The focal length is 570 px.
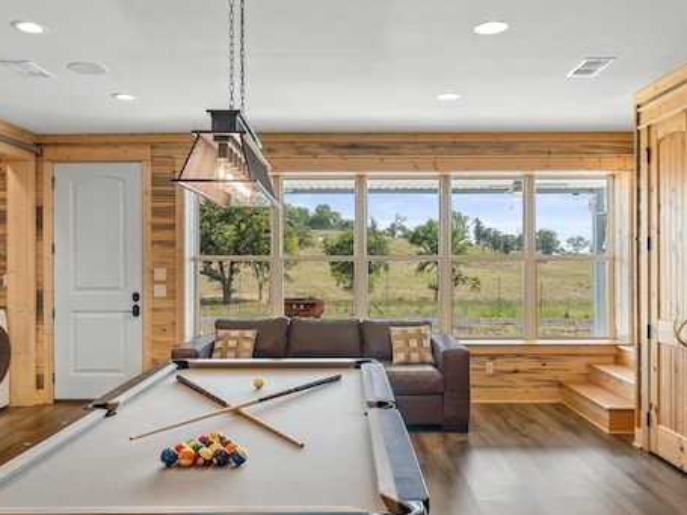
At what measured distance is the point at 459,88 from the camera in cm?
405

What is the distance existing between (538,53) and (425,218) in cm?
266

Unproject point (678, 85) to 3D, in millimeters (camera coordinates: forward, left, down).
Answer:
(3692, -2197, -1129)

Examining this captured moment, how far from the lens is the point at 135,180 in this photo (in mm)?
5588

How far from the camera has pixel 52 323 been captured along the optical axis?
5579 millimetres

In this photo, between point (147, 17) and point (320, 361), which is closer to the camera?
point (147, 17)

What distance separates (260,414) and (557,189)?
4497 mm

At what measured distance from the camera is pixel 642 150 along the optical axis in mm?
4155

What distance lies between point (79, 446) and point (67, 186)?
4.28 m

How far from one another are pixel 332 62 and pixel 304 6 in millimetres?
830

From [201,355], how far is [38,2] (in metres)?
2.83

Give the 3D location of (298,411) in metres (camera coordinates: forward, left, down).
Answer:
(2.46, 0.19, 0.66)

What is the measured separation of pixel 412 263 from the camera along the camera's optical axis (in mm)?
5825

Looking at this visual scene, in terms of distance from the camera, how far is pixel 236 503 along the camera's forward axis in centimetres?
146

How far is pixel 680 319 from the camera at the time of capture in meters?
3.69

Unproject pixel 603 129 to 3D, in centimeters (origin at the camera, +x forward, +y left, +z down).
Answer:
(542, -249, -123)

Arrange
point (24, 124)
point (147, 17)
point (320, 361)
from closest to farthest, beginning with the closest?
point (147, 17) < point (320, 361) < point (24, 124)

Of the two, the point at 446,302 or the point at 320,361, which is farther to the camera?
the point at 446,302

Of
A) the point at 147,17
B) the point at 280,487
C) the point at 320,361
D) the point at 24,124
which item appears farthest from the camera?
the point at 24,124

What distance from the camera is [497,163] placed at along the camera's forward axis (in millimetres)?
5580

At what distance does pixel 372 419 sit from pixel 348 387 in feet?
2.60

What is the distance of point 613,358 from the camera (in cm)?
549

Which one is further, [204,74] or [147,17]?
[204,74]
